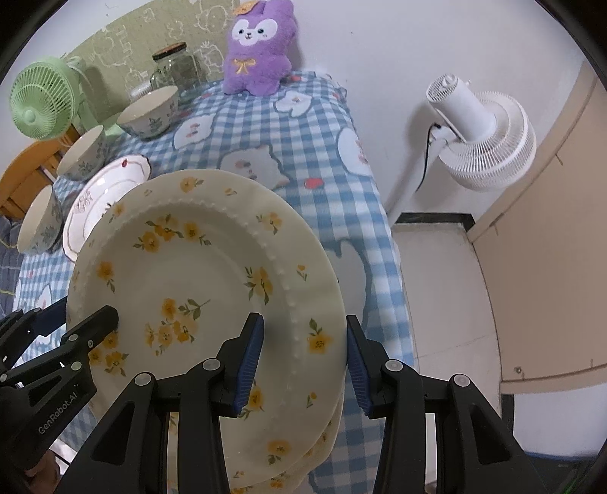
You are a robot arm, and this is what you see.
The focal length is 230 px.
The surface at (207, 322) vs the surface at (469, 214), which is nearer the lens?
the surface at (207, 322)
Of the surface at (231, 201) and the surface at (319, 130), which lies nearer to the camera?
the surface at (231, 201)
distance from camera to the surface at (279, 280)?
4.6 inches
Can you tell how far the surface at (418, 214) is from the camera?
40.7 inches
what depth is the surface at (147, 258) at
5.6 inches
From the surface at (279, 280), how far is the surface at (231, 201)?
2.1 inches
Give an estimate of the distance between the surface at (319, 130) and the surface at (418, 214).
36.0 inches
